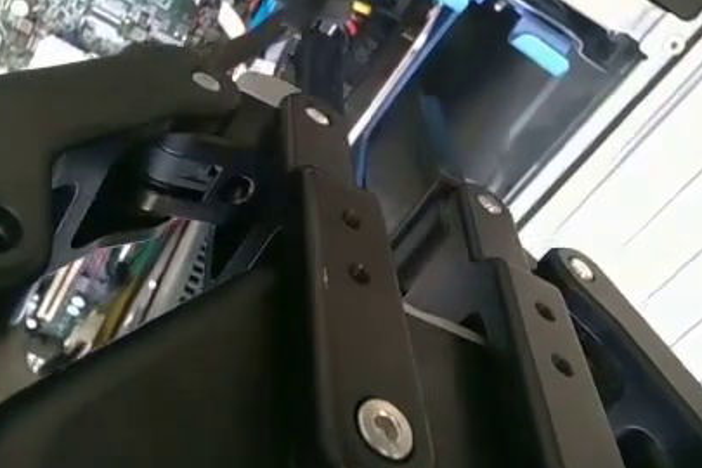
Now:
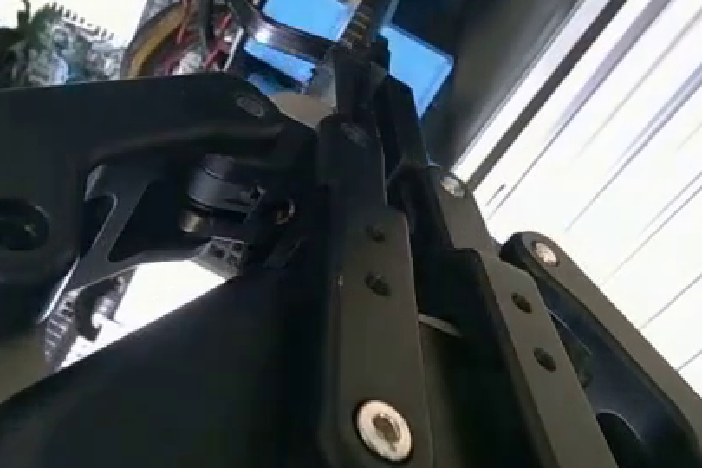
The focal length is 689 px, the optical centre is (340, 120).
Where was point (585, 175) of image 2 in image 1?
hidden
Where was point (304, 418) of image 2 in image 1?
on the gripper
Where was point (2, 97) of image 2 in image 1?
on the gripper
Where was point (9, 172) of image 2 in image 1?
on the gripper
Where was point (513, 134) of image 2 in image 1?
hidden
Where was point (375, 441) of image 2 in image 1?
on the gripper
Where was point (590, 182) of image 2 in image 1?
hidden
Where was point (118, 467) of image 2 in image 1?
on the gripper
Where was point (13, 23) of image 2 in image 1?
out of view
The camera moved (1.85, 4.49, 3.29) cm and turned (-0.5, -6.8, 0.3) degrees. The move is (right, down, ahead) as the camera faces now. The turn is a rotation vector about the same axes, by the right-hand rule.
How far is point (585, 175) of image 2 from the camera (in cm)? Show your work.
Match in image 1: hidden, so can't triangulate
Depth ≈ 36.3 cm
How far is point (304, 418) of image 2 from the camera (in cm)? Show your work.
Match in image 1: it moves with the camera, so can't triangulate
Depth ≈ 6.9 cm
